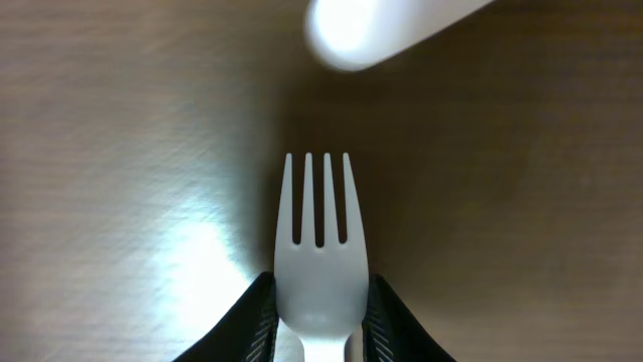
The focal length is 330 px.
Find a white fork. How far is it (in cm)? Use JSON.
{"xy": [319, 273], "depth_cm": 8.8}
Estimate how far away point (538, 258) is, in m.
0.101
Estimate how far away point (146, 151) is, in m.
0.093
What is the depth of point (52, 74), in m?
0.088
